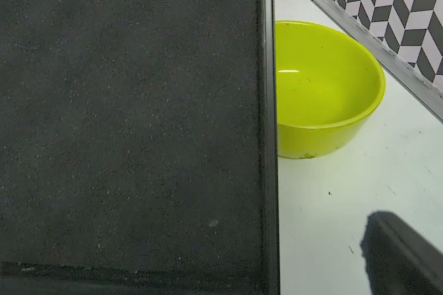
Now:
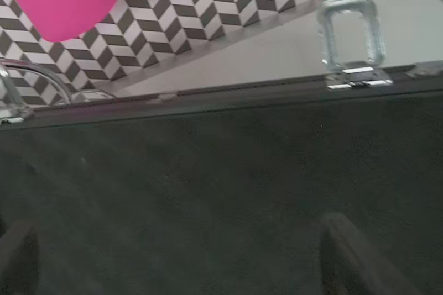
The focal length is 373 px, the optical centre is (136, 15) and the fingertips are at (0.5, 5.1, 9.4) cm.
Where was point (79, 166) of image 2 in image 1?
out of view
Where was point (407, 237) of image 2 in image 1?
[205, 4]
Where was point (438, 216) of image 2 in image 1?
out of view
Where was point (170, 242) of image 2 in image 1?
out of view
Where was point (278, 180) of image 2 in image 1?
out of view
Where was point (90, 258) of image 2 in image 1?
out of view
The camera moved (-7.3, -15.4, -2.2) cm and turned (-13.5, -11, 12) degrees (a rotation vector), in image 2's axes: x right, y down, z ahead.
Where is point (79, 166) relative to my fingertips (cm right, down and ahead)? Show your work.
Same point in image 1: out of view, so can't triangulate
Depth by eye: about 23.1 cm
Right of the camera: about -3.6 cm
Down from the camera: about 8.7 cm
From the fingertips = (right, down, depth) - fingertips = (-3.6, 8.7, 23.1) - (0.5, 5.1, 9.4) = (-4.1, 3.6, 13.7) cm
Between the fingers? no
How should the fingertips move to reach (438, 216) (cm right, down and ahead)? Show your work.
Same point in image 1: out of view, so can't triangulate
Depth by eye: about 17.8 cm
Right of the camera: about 14.4 cm
Down from the camera: about 9.0 cm
From the fingertips = (right, down, depth) - fingertips = (14.4, 9.0, 17.8) - (0.5, 5.1, 9.4) = (13.9, 3.9, 8.4) cm
Between the fingers? no
